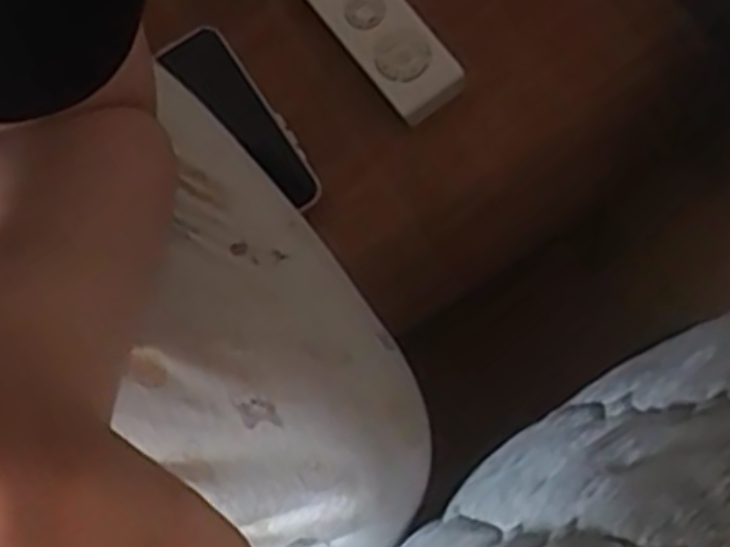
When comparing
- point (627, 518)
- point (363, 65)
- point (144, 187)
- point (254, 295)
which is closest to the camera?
point (627, 518)

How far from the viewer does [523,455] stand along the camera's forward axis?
0.403 m

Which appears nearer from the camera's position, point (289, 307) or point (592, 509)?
point (592, 509)

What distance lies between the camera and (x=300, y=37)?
63.1cm

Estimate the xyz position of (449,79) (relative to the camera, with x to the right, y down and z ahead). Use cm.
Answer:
(5.3, -12.2, 61.4)

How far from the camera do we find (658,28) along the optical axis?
2.096 ft

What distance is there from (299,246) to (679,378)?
0.185 m

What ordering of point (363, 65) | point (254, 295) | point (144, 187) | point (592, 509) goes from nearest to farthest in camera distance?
1. point (592, 509)
2. point (144, 187)
3. point (254, 295)
4. point (363, 65)

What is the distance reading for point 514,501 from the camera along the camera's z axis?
15.16 inches

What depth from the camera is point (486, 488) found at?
409 mm

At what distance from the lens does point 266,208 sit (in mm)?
465

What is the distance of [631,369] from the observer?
39.4 centimetres

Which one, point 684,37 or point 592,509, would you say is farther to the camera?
point 684,37

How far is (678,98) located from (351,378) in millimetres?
360

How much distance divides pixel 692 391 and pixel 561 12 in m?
0.360

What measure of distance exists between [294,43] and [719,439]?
0.427 m

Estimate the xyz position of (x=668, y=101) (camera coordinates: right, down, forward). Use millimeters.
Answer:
(203, -116, 669)

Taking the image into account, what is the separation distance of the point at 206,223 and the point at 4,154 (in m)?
0.134

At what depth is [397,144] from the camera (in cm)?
62.7

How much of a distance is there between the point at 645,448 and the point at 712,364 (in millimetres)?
47

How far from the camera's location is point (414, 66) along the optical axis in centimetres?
61.5

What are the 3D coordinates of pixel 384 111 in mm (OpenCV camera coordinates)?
(12, -104, 619)

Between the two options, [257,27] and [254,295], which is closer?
[254,295]
